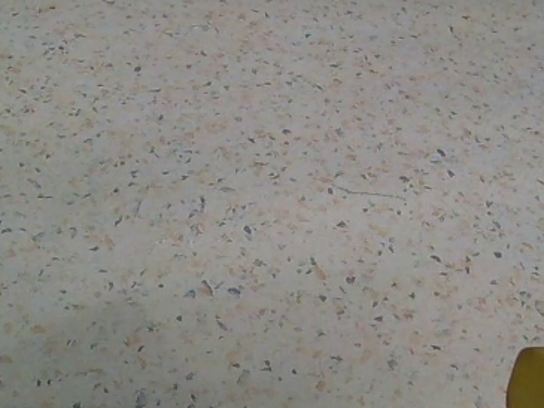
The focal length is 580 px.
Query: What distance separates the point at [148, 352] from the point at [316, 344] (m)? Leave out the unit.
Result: 0.053
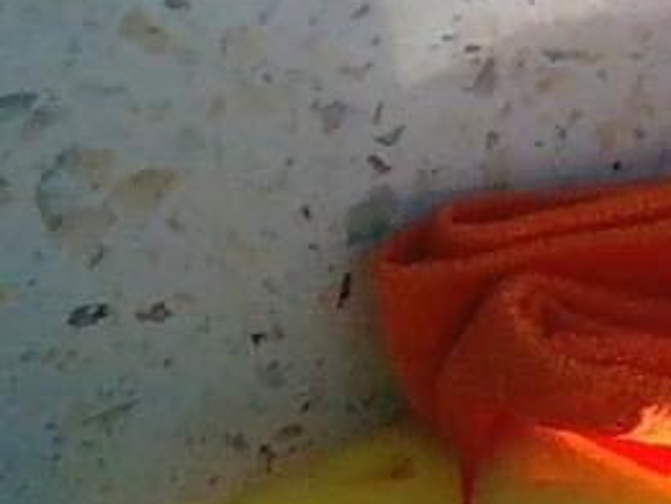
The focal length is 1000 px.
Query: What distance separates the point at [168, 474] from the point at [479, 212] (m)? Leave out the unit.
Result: 0.033
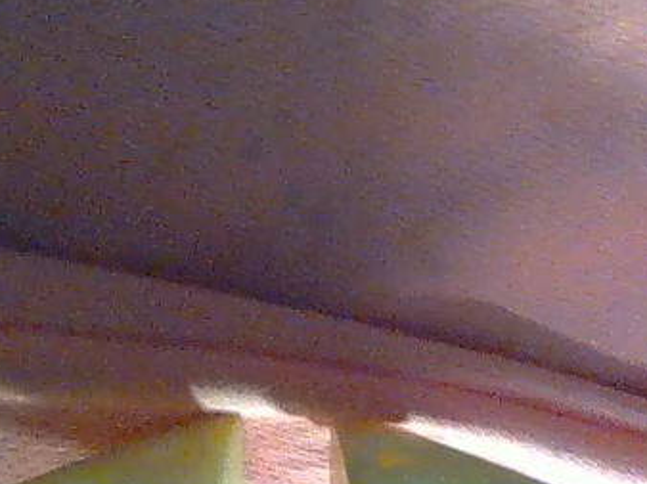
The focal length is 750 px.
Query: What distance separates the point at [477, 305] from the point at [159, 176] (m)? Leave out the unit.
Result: 0.046
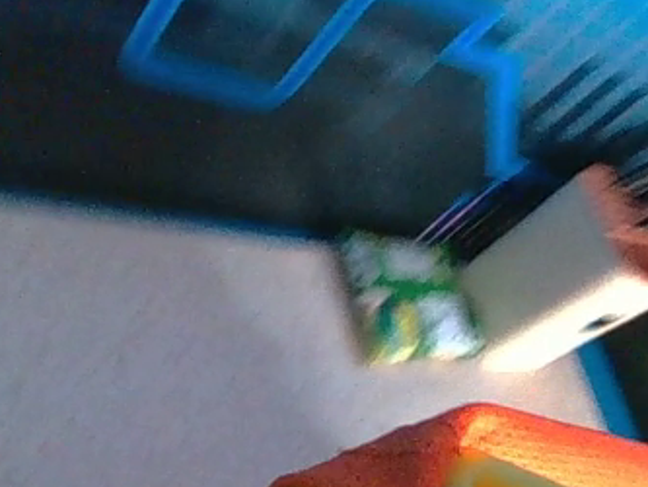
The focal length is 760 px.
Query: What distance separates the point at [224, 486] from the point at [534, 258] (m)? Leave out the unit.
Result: 0.374
